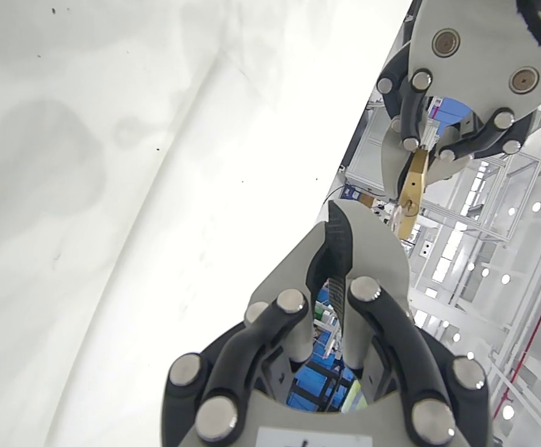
The spot at (259, 120) is at a depth of 10.3 inches.
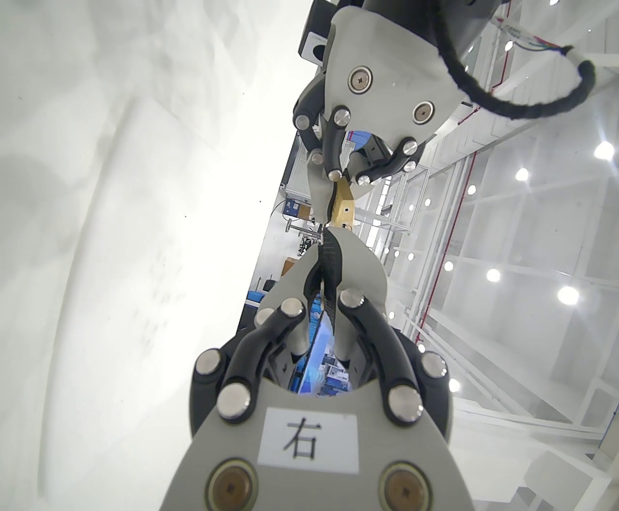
The spot at (170, 34) is at a depth of 5.4 inches.
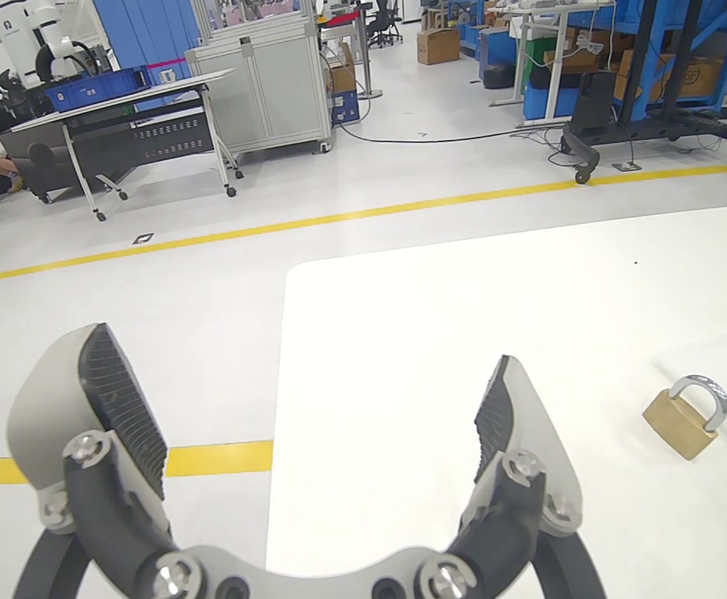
The spot at (436, 185) is at a depth of 97.5 inches.
